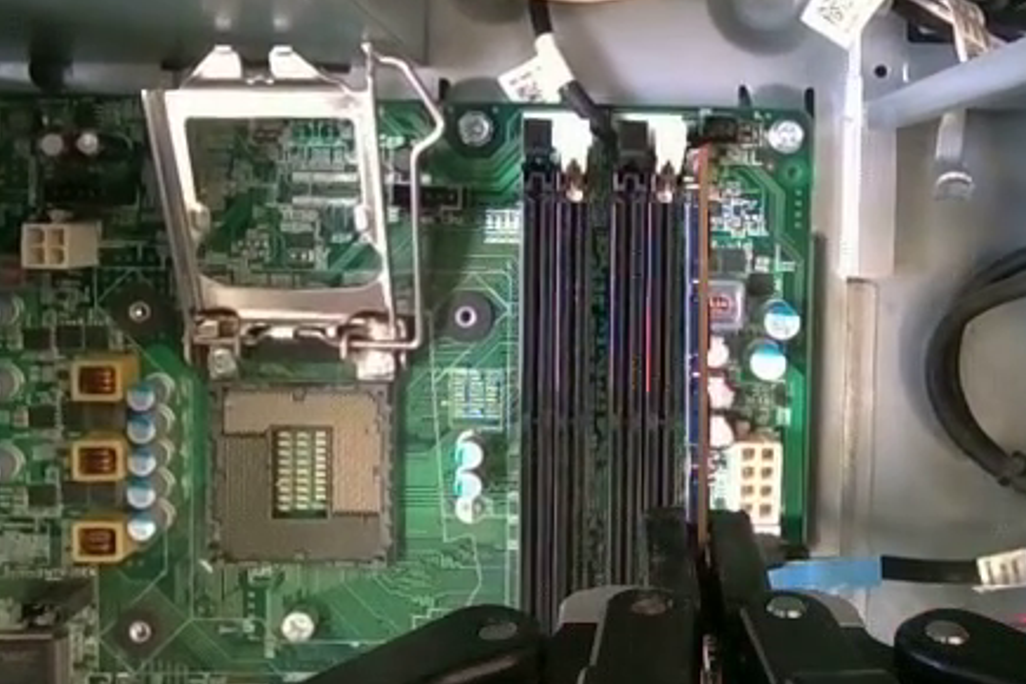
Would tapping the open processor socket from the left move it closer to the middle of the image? yes
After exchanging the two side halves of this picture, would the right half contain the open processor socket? yes
